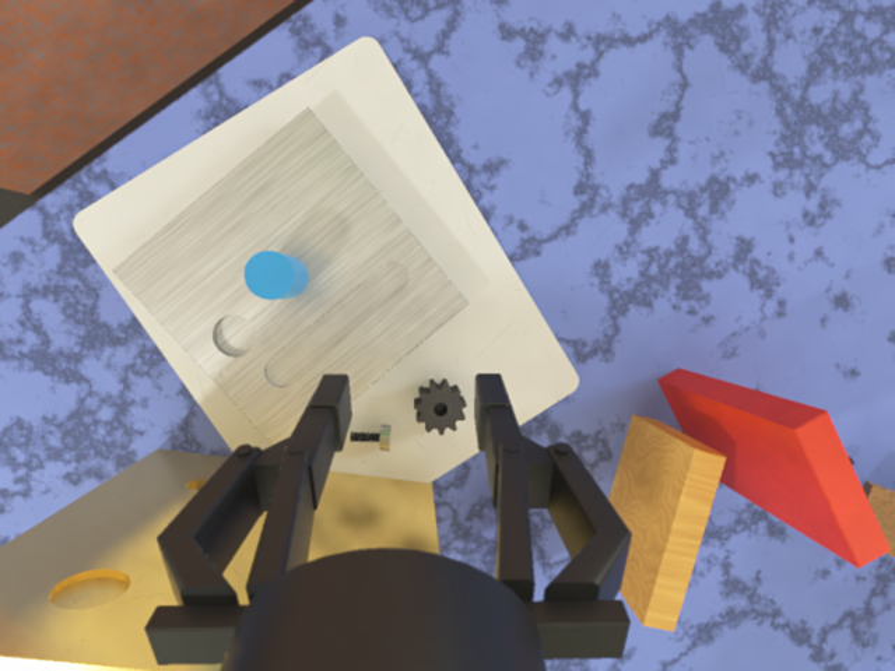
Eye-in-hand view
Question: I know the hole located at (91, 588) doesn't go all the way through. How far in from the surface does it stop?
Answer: 4 mm

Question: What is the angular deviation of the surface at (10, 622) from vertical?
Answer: 0 deg

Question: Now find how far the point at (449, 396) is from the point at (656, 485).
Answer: 153 mm

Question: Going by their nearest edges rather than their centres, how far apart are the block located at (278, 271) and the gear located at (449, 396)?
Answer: 26 mm

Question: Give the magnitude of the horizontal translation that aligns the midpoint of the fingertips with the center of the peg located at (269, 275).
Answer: 99 mm

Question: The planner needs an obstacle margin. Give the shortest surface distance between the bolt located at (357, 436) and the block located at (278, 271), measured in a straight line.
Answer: 18 mm

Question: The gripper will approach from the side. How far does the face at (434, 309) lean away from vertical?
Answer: 90 deg

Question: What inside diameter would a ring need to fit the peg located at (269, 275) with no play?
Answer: 29 mm

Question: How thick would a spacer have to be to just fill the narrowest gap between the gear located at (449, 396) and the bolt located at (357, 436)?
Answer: 20 mm

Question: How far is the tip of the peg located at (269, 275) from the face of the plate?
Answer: 41 mm

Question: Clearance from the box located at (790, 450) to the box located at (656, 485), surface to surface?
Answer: 14 mm

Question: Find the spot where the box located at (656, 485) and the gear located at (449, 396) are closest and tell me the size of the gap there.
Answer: 132 mm

